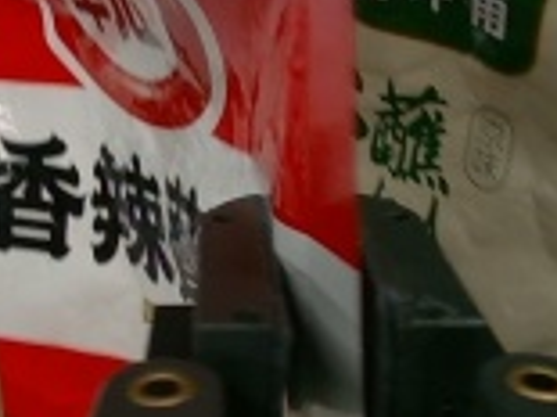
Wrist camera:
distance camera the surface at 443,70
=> The depth is 0.145m.
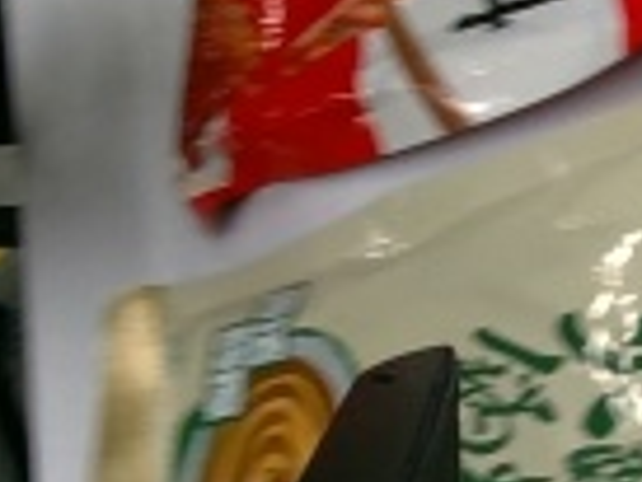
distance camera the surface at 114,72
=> The depth is 0.312m.
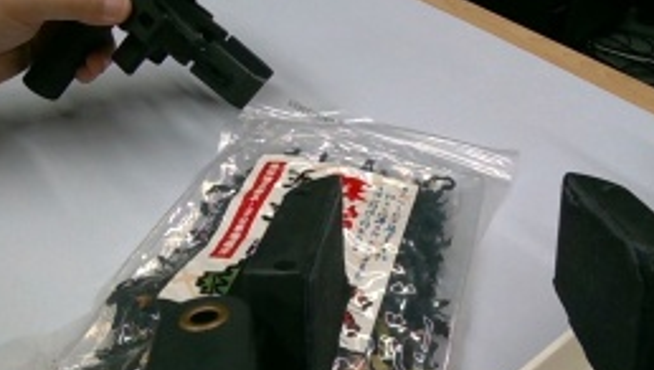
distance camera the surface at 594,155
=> The depth is 0.374m.
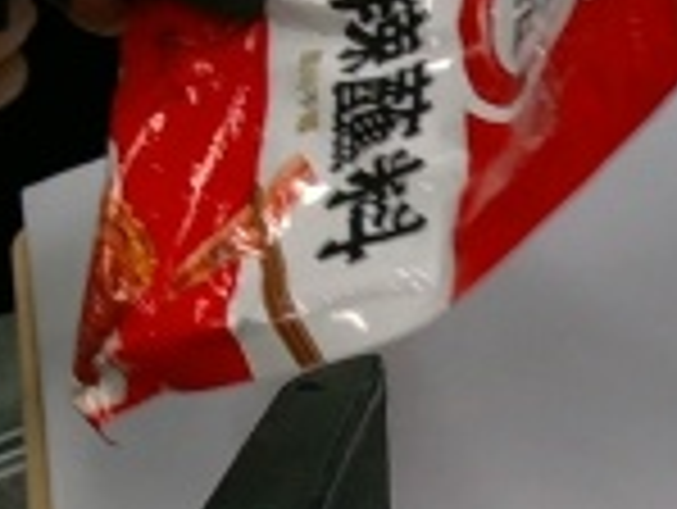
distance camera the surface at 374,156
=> The depth is 0.225m.
